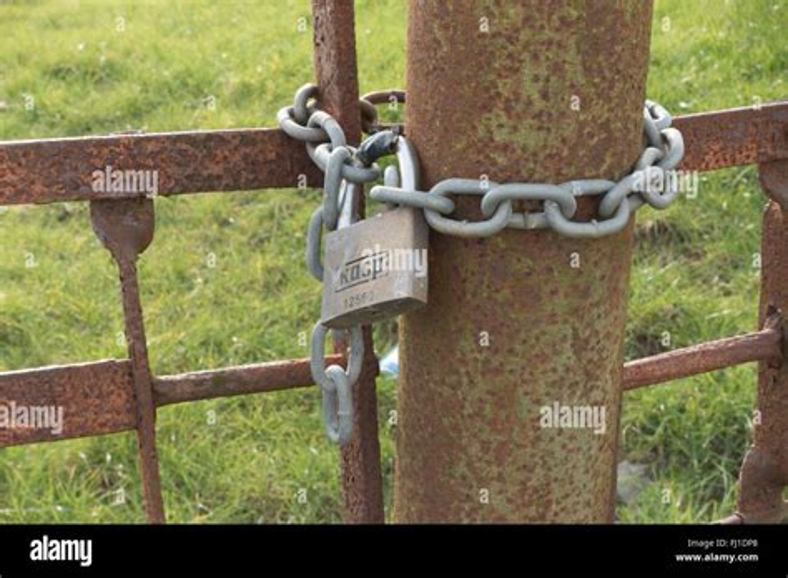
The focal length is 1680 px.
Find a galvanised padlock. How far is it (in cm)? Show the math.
Location: (378, 261)
Edge pixels: (344, 328), (414, 151)
Size in pixels = √((414 − 344)² + (328 − 151)²) = 190 px
True size ≈ 10.7 cm
Depth = focal length × true size ÷ size in pixels = 1680 × 10.7 ÷ 190 = 94.6 cm
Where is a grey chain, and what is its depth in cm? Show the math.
Location: (441, 205)
Edge pixels: (308, 238), (680, 155)
Size in pixels = √((680 − 308)² + (238 − 155)²) = 381 px
True size ≈ 21.8 cm
Depth = focal length × true size ÷ size in pixels = 1680 × 21.8 ÷ 381 = 96.1 cm
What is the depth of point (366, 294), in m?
0.94
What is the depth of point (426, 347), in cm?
97.8
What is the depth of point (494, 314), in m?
0.95
